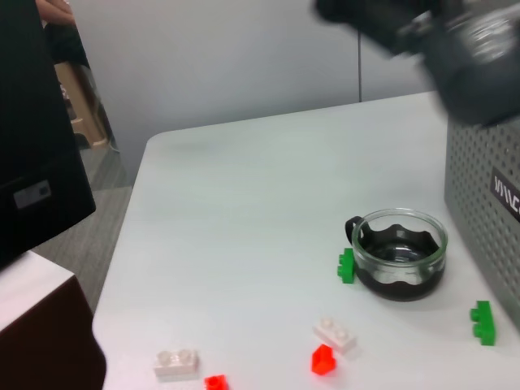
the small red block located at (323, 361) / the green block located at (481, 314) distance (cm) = 12.3
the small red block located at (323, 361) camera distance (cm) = 35.7
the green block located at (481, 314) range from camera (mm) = 370
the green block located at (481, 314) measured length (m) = 0.033
